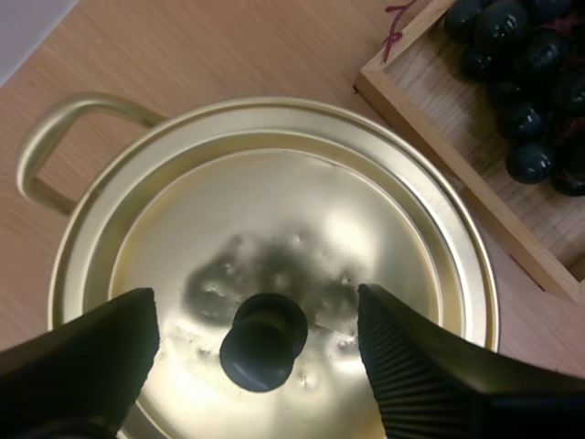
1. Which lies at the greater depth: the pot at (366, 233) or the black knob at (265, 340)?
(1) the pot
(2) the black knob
1
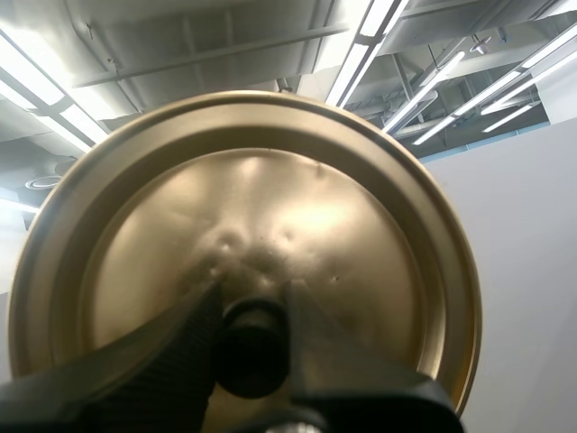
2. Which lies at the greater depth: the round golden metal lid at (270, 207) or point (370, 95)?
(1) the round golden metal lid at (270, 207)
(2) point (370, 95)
2
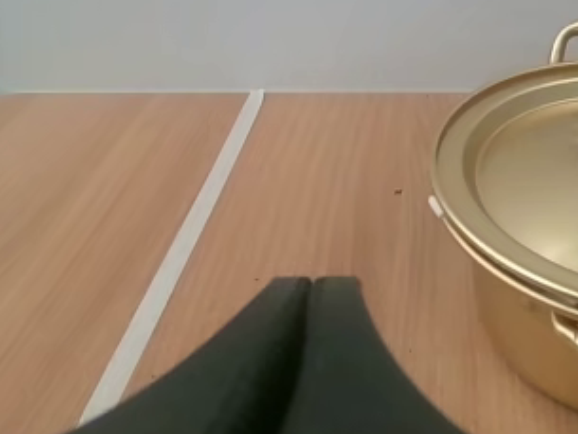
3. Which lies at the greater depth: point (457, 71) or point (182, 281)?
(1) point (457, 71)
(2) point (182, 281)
1
